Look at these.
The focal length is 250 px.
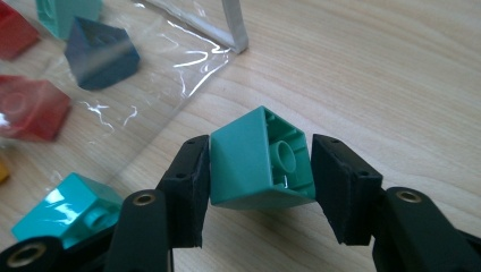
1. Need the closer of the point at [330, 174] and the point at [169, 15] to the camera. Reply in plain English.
Comparing the point at [330, 174] and the point at [169, 15], the smaller distance from the camera belongs to the point at [330, 174].
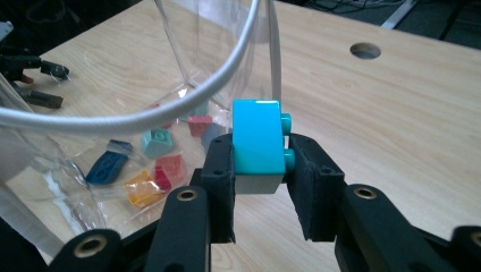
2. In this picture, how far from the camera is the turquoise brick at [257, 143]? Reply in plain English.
The turquoise brick at [257, 143] has a depth from the camera of 9.7 cm.
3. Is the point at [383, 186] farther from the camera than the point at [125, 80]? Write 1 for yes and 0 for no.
0
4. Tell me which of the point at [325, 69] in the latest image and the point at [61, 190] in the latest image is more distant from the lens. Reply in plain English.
Looking at the point at [325, 69] in the latest image and the point at [61, 190] in the latest image, the one further back is the point at [325, 69] in the latest image.
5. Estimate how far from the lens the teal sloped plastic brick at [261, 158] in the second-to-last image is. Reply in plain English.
The camera's distance to the teal sloped plastic brick at [261, 158] in the second-to-last image comes out to 7.9 cm.
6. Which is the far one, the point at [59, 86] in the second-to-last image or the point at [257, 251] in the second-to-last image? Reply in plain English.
Of the point at [59, 86] in the second-to-last image and the point at [257, 251] in the second-to-last image, the more distant from the viewpoint is the point at [59, 86] in the second-to-last image.
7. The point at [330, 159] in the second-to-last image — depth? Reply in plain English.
From the lens, the point at [330, 159] in the second-to-last image is about 8.2 cm away.
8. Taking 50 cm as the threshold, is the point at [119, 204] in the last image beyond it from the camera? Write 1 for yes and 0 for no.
0
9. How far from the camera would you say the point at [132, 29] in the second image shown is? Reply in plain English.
The point at [132, 29] in the second image shown lies at roughly 54.3 cm from the camera.
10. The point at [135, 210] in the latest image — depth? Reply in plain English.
The depth of the point at [135, 210] in the latest image is 28.3 cm.
